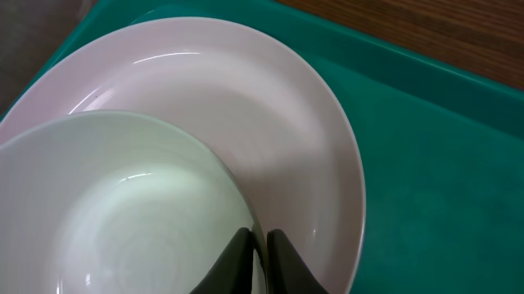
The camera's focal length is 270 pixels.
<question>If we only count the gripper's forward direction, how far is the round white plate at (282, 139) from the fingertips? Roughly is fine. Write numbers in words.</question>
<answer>five centimetres</answer>
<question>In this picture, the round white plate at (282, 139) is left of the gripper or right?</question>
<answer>right</answer>
